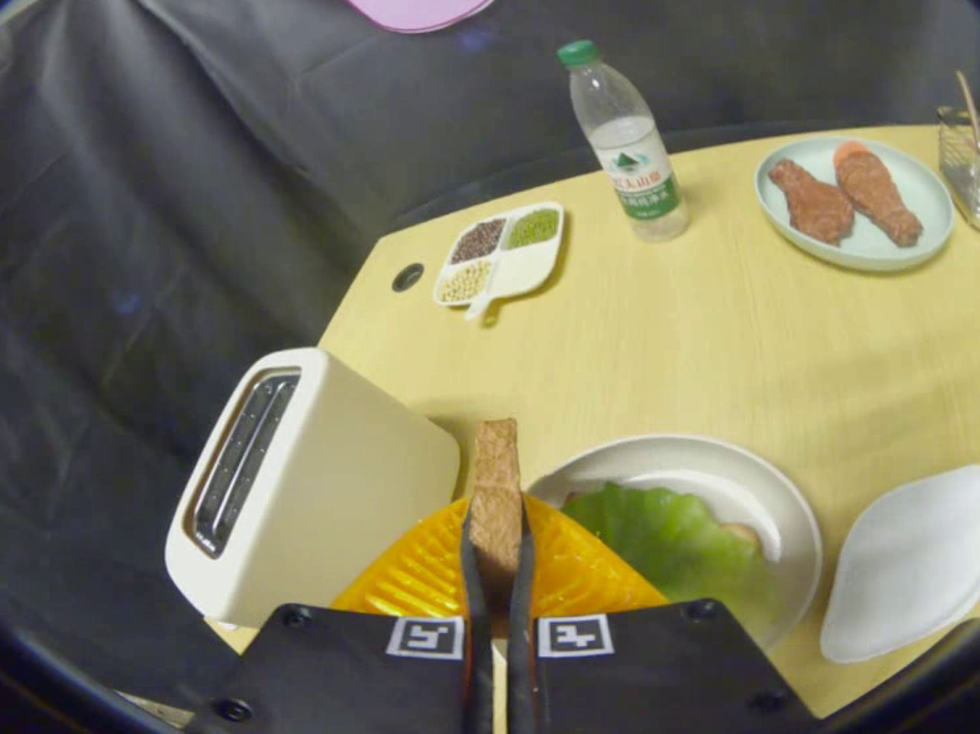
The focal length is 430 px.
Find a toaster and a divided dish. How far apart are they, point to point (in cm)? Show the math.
Toaster: pixel (309, 485), depth ≈ 20.5 cm
Divided dish: pixel (501, 255), depth ≈ 48.4 cm
Offset in the image plane ≈ 22.4 cm
Depth offset = 48.4 - 20.5 = 27.9 cm
Straight-line distance = √(offset in the image plane² + depth offset²) = √(22.4² + 27.9²) = 35.8 cm
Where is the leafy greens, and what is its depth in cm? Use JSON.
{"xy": [670, 537], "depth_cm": 20.0}
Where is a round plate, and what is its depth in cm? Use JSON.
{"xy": [767, 489], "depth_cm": 19.8}
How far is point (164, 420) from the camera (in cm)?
55.0
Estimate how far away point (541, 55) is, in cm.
45.8
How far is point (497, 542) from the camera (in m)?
0.104
